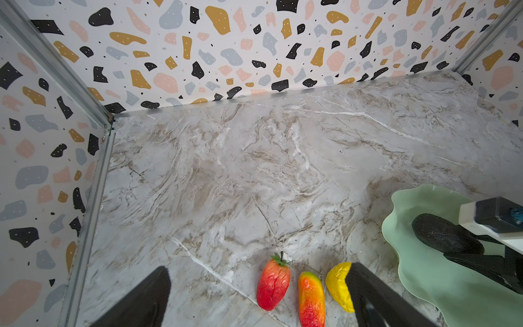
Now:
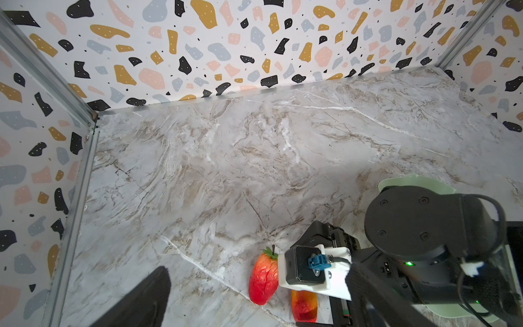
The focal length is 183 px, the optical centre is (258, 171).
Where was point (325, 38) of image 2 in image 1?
[338, 43]
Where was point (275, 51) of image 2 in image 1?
[287, 56]
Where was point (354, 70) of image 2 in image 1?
[366, 75]
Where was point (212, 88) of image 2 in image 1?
[223, 92]
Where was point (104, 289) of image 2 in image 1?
[118, 287]
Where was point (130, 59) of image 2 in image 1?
[146, 64]
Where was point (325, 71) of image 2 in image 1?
[337, 75]
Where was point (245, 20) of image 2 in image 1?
[258, 25]
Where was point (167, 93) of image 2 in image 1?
[180, 97]
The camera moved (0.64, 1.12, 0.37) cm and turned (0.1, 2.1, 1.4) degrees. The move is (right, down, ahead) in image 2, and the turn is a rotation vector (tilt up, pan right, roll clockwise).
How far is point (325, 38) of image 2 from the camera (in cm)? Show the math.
In image 1: (338, 43)
Lens distortion: small, but non-square pixels can throw off triangulation
Depth by eye ≈ 51.8 cm
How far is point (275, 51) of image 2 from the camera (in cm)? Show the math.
In image 1: (287, 56)
Lens distortion: small, but non-square pixels can throw off triangulation
Depth by eye ≈ 51.1 cm
